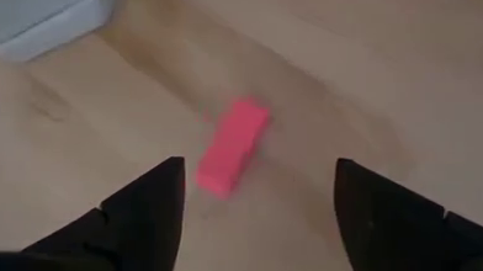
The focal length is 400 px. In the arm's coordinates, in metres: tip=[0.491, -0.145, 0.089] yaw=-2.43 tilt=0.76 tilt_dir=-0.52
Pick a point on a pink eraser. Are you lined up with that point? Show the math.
Pink eraser: pixel (243, 123)
Where the gripper would land if it went straight down: (311, 214)
Gap right in the image ≈ -0.030 m
Gap up in the image ≈ 0.046 m
Image right, in the arm's axes = (cos(yaw), sin(yaw)) = (cos(-2.43), sin(-2.43)) = (-0.757, -0.653)
Image up, in the arm's axes = (-sin(yaw), cos(yaw)) = (0.653, -0.757)
Move = gap right * image right + gap up * image up = -0.030 * (-0.757, -0.653) + 0.046 * (0.653, -0.757) = (0.053, -0.015) m
Target = tip + move = (0.491, -0.145) + (0.053, -0.015) = (0.544, -0.160) m
Distance to move = sqrt(0.053^2 + (-0.015)^2) = 0.055 m
Lined up (within 0.02 m)? 0.055 >= 0.02, so no
